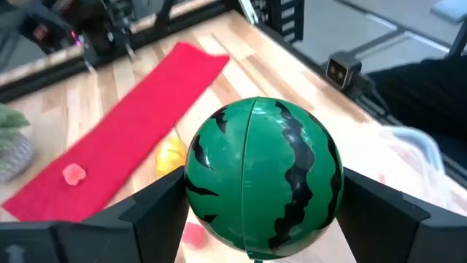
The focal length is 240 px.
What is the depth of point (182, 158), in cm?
34.5
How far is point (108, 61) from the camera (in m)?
0.602
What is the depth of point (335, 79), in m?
0.390
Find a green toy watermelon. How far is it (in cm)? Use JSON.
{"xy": [265, 176], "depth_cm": 7.1}
